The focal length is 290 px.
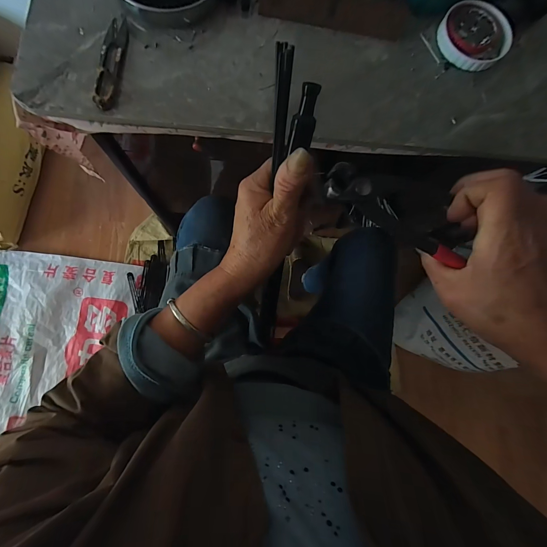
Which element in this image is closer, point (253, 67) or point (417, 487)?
point (417, 487)

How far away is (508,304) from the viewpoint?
203 millimetres

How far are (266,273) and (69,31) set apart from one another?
380mm

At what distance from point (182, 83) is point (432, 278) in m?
0.344

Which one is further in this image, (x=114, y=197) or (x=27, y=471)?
(x=114, y=197)

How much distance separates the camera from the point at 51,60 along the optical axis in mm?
325

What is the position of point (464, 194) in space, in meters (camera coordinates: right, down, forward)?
(0.135, -0.057, 0.215)

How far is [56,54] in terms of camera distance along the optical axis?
0.326 metres

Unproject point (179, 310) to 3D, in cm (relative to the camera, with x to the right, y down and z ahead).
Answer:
(-8.3, 3.2, 25.4)

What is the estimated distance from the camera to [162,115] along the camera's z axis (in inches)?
13.02

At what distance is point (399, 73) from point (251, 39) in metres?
0.193

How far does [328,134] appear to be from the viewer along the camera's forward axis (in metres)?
0.356

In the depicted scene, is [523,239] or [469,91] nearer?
[523,239]

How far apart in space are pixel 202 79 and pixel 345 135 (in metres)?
0.185

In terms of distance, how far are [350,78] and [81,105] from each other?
324 mm

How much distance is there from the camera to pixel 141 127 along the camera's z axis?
0.340m

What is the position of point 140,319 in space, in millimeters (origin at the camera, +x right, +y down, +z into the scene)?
(-116, 39, 251)

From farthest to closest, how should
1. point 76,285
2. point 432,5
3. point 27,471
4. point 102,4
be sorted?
1. point 76,285
2. point 432,5
3. point 102,4
4. point 27,471

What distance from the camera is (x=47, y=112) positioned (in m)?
0.321

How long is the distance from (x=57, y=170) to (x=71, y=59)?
3.097ft

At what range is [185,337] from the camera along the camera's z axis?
0.259m

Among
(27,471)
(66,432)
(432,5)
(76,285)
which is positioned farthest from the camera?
(76,285)

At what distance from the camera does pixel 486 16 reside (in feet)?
1.305
